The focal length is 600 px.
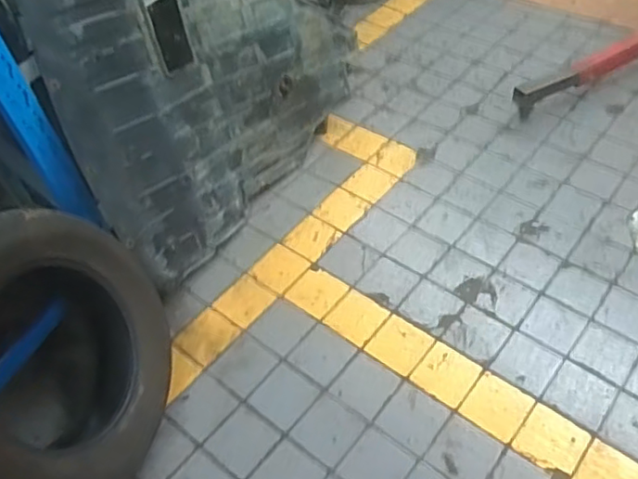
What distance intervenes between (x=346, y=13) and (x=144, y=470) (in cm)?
212.5

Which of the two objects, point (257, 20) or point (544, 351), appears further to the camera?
point (257, 20)

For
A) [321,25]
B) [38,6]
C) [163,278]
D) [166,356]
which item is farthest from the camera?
[321,25]

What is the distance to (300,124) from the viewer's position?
217.3 cm

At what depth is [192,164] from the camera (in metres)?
1.786

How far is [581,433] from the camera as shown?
1.448 metres

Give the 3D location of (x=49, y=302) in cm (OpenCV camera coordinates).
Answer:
(-71.7, 16.8, 165.9)

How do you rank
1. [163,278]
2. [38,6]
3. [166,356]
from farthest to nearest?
[163,278], [166,356], [38,6]

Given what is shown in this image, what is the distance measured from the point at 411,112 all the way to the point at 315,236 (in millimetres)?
722

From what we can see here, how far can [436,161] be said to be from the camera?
2132 mm

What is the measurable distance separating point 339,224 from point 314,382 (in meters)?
0.572

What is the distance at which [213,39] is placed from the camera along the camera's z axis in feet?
5.975

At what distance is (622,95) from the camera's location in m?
2.242

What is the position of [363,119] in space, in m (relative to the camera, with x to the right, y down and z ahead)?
(0.178, -0.465, 2.329)

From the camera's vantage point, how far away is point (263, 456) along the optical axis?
1522 mm

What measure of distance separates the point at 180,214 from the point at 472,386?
0.964 m

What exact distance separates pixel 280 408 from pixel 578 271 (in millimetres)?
962

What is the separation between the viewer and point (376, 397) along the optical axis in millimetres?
1573

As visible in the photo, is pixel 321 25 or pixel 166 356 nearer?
pixel 166 356

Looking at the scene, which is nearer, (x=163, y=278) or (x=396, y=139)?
(x=163, y=278)

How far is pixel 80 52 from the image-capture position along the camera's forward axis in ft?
4.877

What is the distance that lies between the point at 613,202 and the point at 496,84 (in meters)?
0.746

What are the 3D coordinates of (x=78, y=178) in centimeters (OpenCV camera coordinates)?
(-60.4, -15.3, 156.4)
